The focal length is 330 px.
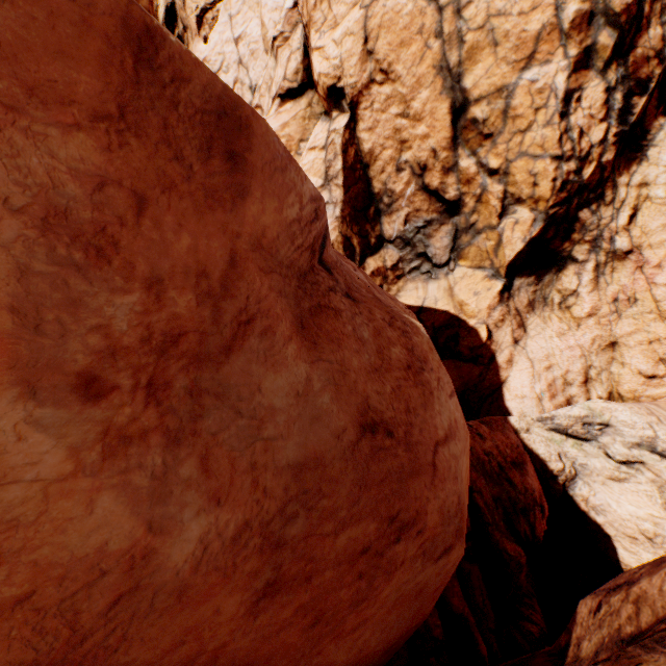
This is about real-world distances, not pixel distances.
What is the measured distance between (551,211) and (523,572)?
14.6m

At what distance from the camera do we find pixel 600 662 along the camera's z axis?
3.00 metres

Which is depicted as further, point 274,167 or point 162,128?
point 274,167

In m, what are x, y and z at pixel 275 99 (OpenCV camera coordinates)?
(-3.91, -15.81, 22.53)

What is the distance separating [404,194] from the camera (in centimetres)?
1884

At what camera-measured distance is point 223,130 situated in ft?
6.78

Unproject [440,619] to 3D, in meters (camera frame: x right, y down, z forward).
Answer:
(2.93, 7.79, 9.05)

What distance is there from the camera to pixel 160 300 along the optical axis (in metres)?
1.80

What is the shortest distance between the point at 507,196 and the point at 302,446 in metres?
17.5

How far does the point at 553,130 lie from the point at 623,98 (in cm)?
314

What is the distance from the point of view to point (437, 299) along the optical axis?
19.0 metres

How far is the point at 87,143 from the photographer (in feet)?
4.54

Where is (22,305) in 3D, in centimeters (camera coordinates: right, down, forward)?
(-108, -10, 116)

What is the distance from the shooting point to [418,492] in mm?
3377

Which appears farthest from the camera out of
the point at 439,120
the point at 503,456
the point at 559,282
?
the point at 559,282

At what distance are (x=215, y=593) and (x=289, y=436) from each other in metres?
1.04

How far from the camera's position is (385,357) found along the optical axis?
13.5 feet

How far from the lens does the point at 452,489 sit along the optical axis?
3.97 m

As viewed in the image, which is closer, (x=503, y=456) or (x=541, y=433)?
(x=503, y=456)

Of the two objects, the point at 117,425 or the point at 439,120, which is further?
the point at 439,120

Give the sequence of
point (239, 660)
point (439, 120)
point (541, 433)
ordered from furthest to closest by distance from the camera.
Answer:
point (439, 120)
point (541, 433)
point (239, 660)

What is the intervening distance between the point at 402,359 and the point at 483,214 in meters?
15.4

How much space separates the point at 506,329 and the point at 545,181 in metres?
6.95
